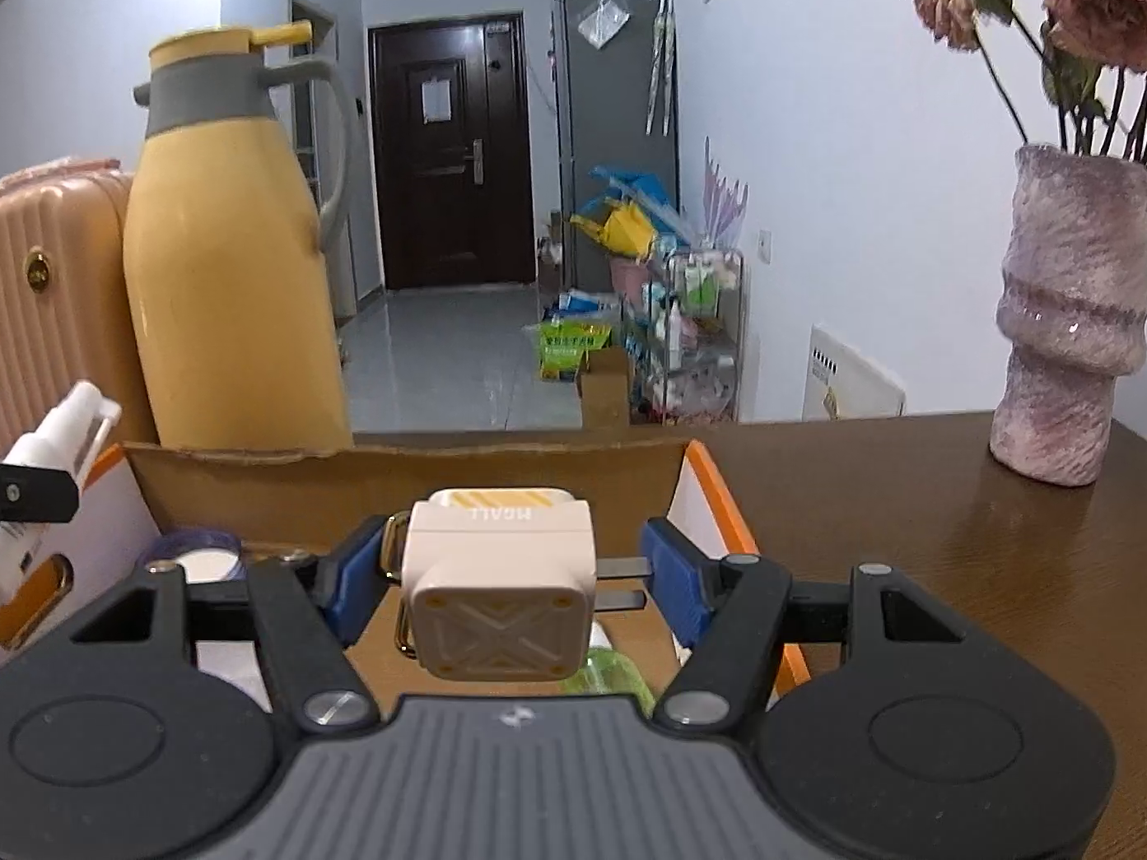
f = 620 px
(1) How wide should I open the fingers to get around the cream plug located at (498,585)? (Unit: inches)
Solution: 1.5 in
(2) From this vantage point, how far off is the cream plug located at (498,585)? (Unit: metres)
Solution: 0.112 m
